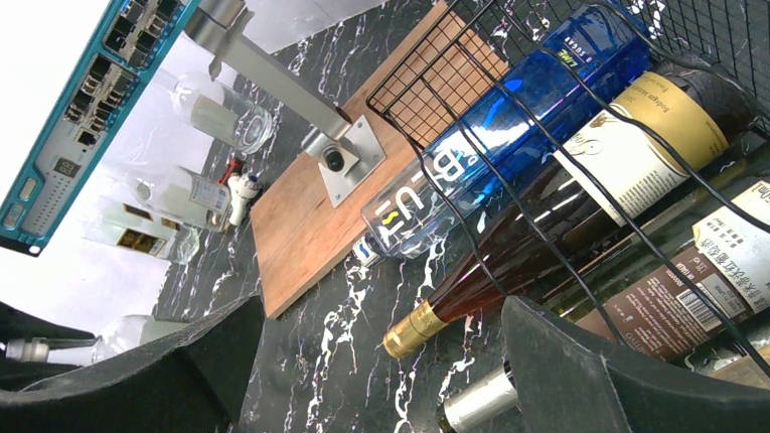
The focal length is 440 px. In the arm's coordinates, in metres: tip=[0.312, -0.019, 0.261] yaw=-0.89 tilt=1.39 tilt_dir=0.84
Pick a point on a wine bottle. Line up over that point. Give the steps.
Wine bottle: at (678, 100)
Where the gripper would land: (599, 384)
Gap right in the picture ~ 0.105 m
Gap up in the picture ~ 0.150 m
Picture right, in the arm's axes = (cos(yaw), sin(yaw)) = (cos(-0.89), sin(-0.89)) = (0.629, -0.777)
Picture up, in the arm's axes = (-sin(yaw), cos(yaw)) = (0.777, 0.629)
Move = gap right * picture right + gap up * picture up = 0.105 * (0.629, -0.777) + 0.150 * (0.777, 0.629) = (0.183, 0.013) m
Target = tip + move = (0.312, -0.019) + (0.183, 0.013) = (0.495, -0.006) m
Distance to move = sqrt(0.183**2 + 0.013**2) = 0.183 m
Lined up to begin with (within 0.02 m)? 0.183 >= 0.02, so no
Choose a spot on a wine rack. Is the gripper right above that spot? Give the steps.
Wine rack: at (749, 34)
Where the gripper would land: (599, 384)
Gap right in the picture ~ 0.162 m
Gap up in the picture ~ 0.233 m
Picture right, in the arm's axes = (cos(yaw), sin(yaw)) = (cos(-0.89), sin(-0.89)) = (0.629, -0.777)
Picture up, in the arm's axes = (-sin(yaw), cos(yaw)) = (0.777, 0.629)
Move = gap right * picture right + gap up * picture up = 0.162 * (0.629, -0.777) + 0.233 * (0.777, 0.629) = (0.283, 0.021) m
Target = tip + move = (0.312, -0.019) + (0.283, 0.021) = (0.595, 0.002) m
Distance to move = sqrt(0.283**2 + 0.021**2) = 0.284 m
Lined up (within 0.02 m)? 0.284 >= 0.02, so no
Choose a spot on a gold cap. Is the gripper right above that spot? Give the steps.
Gold cap: at (409, 334)
Where the gripper would land: (599, 384)
Gap right in the picture ~ -0.139 m
Gap up in the picture ~ 0.054 m
Picture right, in the arm's axes = (cos(yaw), sin(yaw)) = (cos(-0.89), sin(-0.89)) = (0.629, -0.777)
Picture up, in the arm's axes = (-sin(yaw), cos(yaw)) = (0.777, 0.629)
Move = gap right * picture right + gap up * picture up = -0.139 * (0.629, -0.777) + 0.054 * (0.777, 0.629) = (-0.045, 0.142) m
Target = tip + move = (0.312, -0.019) + (-0.045, 0.142) = (0.267, 0.123) m
Distance to move = sqrt((-0.045)**2 + 0.142**2) = 0.149 m
Lined up (within 0.02 m)? 0.149 >= 0.02, so no
